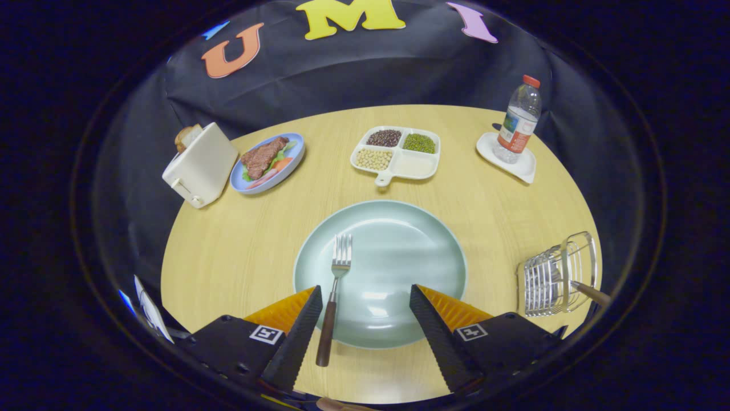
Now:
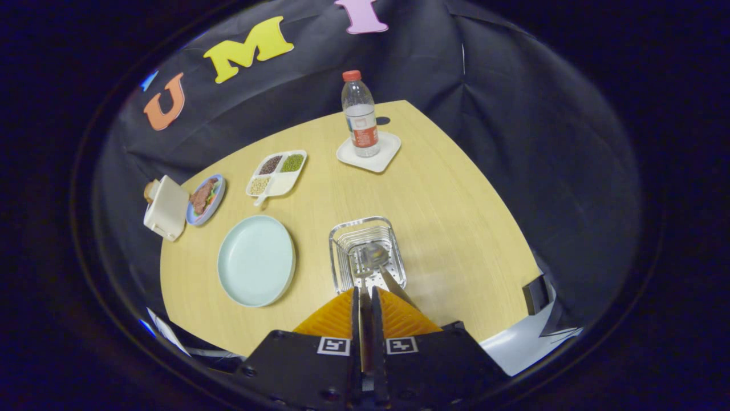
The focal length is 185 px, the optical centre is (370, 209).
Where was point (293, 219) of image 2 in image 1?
[440, 216]
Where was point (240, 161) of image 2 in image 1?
[321, 126]
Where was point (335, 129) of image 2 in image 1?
[455, 121]
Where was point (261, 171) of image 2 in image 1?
[370, 142]
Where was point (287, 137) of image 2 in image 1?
[392, 114]
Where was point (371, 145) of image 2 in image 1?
[519, 153]
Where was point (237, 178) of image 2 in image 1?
[322, 145]
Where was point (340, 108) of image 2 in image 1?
[441, 101]
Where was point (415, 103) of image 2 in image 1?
hidden
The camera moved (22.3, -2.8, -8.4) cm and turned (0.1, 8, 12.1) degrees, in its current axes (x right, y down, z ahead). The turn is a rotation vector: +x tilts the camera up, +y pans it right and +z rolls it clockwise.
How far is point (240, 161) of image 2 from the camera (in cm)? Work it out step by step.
Same point in image 1: (321, 126)
Lens distortion: too large to triangulate
Depth ≈ 52.9 cm
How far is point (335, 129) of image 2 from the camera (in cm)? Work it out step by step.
Same point in image 1: (455, 121)
Lens distortion: too large to triangulate
Depth ≈ 52.5 cm
